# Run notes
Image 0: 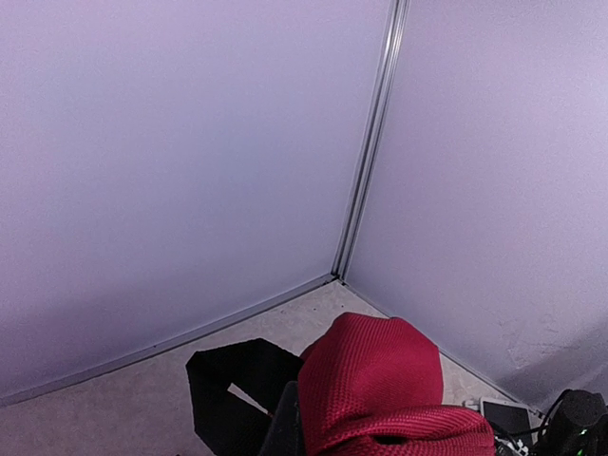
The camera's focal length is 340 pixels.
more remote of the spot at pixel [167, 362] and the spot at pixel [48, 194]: The spot at pixel [167, 362]
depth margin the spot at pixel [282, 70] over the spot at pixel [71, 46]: 0.237 metres
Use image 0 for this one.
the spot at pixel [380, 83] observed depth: 0.709 metres
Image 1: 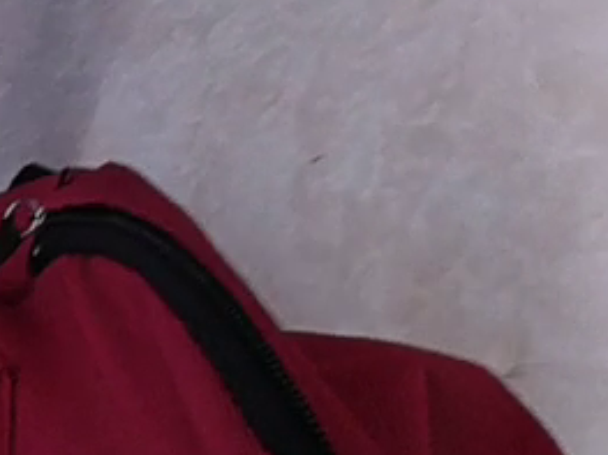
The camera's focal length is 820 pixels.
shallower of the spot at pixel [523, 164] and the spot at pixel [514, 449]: The spot at pixel [514, 449]
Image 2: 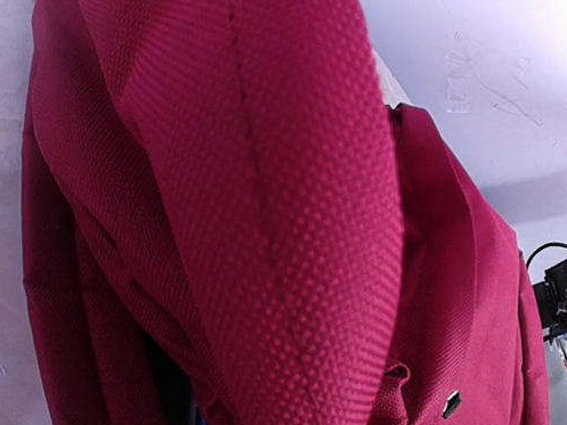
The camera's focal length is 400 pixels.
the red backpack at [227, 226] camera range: 0.057 metres
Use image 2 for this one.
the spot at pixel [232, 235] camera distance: 0.057 metres
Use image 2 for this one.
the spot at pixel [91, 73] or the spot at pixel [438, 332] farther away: The spot at pixel [438, 332]
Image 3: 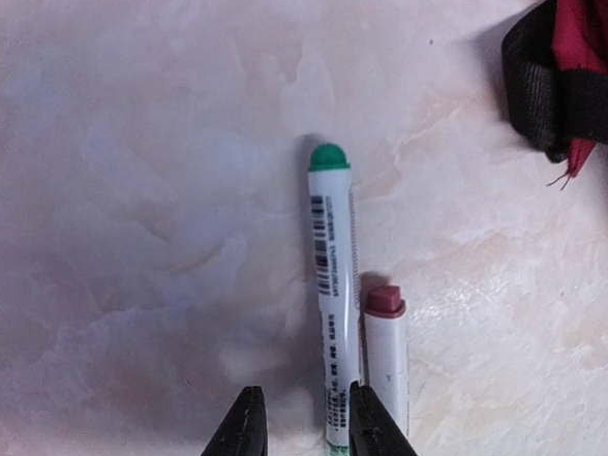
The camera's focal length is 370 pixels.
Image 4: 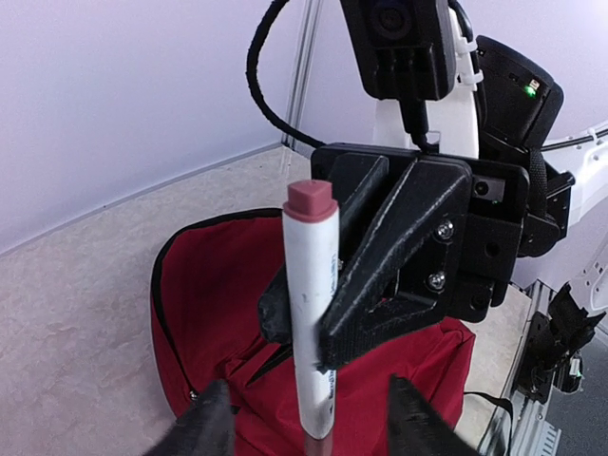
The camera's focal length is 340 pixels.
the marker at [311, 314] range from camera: 0.081 metres
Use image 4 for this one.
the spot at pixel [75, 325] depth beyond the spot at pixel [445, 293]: 0.249 metres
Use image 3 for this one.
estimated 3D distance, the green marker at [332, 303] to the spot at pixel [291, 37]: 0.079 metres
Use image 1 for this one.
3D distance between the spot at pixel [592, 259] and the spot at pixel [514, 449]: 0.073 metres
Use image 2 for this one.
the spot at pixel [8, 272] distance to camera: 0.119 metres
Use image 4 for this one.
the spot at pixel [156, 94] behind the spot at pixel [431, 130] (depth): 0.415 metres
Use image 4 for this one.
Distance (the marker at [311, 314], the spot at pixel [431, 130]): 0.100 metres
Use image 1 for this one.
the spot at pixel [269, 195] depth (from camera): 0.327 metres
